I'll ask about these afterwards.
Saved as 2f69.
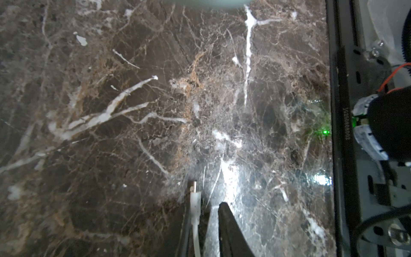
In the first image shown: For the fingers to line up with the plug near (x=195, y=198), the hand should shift 0.6 cm left.
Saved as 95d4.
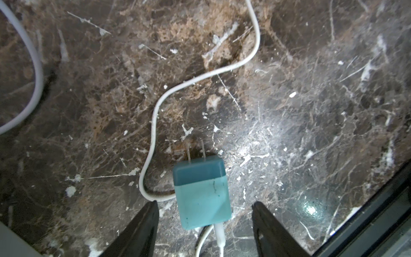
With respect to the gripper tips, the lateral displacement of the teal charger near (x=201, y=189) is 0.2 cm left.
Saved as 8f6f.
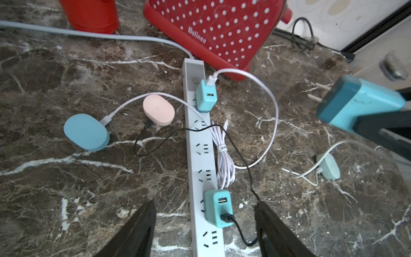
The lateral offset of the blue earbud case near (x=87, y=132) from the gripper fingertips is 17.2 cm left.
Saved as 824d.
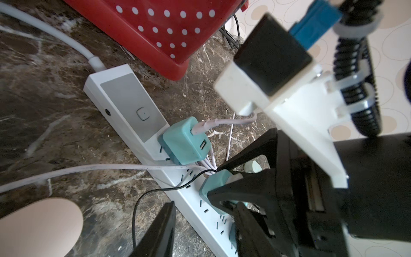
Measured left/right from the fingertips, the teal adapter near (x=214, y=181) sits 1.2 cm right.
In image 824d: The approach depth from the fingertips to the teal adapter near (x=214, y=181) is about 5.2 cm.
